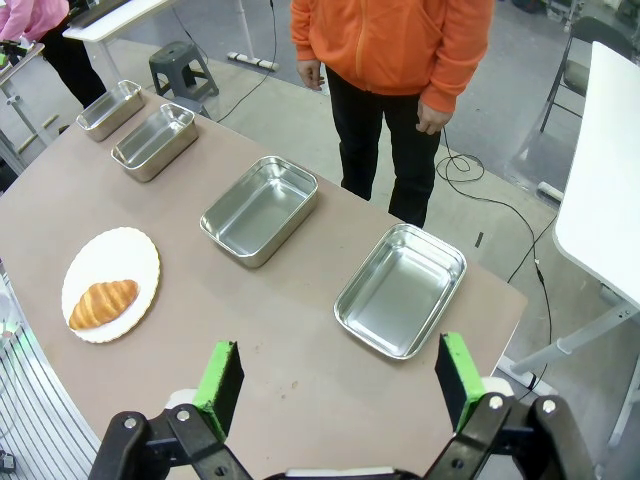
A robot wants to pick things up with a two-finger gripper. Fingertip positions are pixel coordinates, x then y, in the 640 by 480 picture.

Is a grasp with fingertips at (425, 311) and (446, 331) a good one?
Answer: Yes

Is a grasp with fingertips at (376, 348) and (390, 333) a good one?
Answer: No

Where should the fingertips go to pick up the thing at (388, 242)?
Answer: [[375, 236], [389, 264]]

